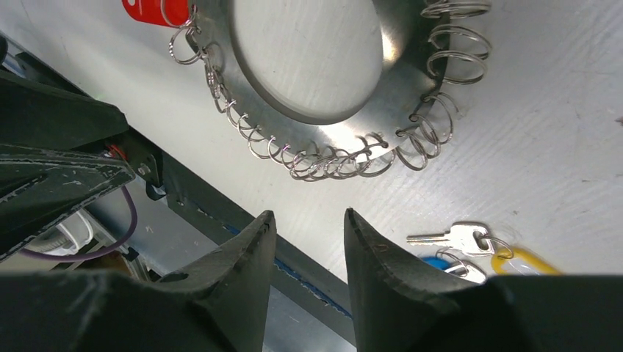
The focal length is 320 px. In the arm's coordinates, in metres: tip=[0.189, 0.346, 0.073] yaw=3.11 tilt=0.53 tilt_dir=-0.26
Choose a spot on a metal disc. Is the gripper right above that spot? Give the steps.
Metal disc: at (405, 84)
Going straight down, the gripper lands at: (352, 149)
Gap right in the picture: about 0.023 m
Gap up in the picture: about 0.048 m
Picture right, in the arm's axes = (cos(yaw), sin(yaw)) = (cos(3.11), sin(3.11)) = (-1.000, 0.032)
Picture up, in the arm's axes = (-sin(yaw), cos(yaw)) = (-0.032, -1.000)
Move = gap right * picture right + gap up * picture up = 0.023 * (-1.000, 0.032) + 0.048 * (-0.032, -1.000) = (-0.025, -0.047) m
Goal = tip + move = (0.189, 0.346) + (-0.025, -0.047) = (0.164, 0.299) m
Distance to move = sqrt((-0.025)^2 + (-0.047)^2) = 0.053 m
Lined up (within 0.02 m)? 0.053 >= 0.02, so no
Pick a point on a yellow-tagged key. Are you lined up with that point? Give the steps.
Yellow-tagged key: at (526, 264)
Going straight down, the gripper lands at: (352, 149)
Gap right in the picture: about 0.108 m
Gap up in the picture: about -0.038 m
Picture right, in the arm's axes = (cos(yaw), sin(yaw)) = (cos(3.11), sin(3.11)) = (-1.000, 0.032)
Picture up, in the arm's axes = (-sin(yaw), cos(yaw)) = (-0.032, -1.000)
Move = gap right * picture right + gap up * picture up = 0.108 * (-1.000, 0.032) + (-0.038) * (-0.032, -1.000) = (-0.107, 0.041) m
Goal = tip + move = (0.189, 0.346) + (-0.107, 0.041) = (0.082, 0.387) m
Distance to move = sqrt((-0.107)^2 + 0.041^2) = 0.115 m
Lined up (within 0.02 m)? 0.115 >= 0.02, so no
